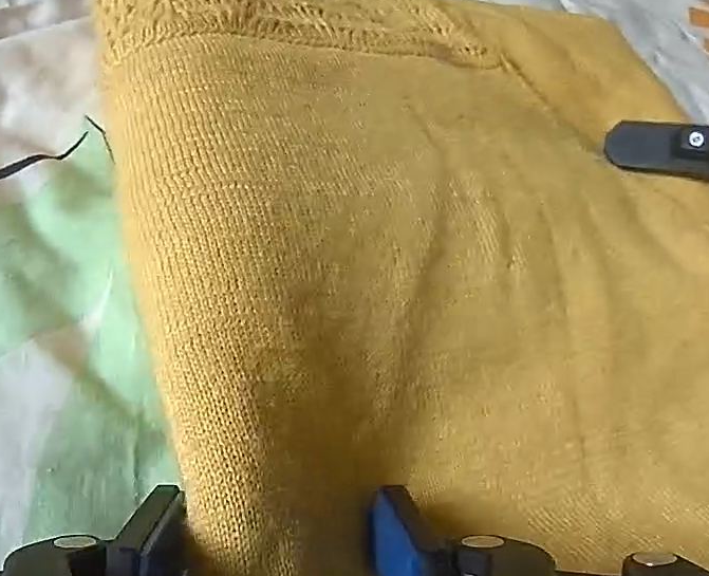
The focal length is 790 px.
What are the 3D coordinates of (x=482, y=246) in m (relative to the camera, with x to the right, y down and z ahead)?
(0.032, -0.010, 0.195)

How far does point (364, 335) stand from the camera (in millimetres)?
165

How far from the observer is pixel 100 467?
0.490ft

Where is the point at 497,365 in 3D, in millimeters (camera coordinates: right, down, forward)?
(33, 18, 181)

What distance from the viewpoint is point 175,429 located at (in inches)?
5.35

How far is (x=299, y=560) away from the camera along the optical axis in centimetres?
13.2

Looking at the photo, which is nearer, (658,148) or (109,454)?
(109,454)

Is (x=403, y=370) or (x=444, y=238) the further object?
(x=444, y=238)

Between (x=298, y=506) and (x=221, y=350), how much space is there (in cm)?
3.2

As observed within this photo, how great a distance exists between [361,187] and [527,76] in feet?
0.366

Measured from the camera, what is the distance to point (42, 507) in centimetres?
14.0

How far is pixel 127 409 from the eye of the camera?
0.525ft

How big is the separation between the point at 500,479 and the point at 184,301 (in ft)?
0.252

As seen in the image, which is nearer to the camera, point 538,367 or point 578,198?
point 538,367

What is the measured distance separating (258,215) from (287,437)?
51 mm

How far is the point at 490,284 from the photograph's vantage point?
0.625 ft

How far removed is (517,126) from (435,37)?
0.045 m

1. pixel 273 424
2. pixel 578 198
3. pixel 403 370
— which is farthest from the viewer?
pixel 578 198

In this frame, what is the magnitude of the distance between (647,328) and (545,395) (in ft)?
0.146

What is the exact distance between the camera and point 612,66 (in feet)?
0.933

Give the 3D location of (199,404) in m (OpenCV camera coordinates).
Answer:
(-0.027, 0.021, 0.137)

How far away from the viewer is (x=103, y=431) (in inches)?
6.08

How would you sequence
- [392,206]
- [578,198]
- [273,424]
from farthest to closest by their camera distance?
[578,198], [392,206], [273,424]
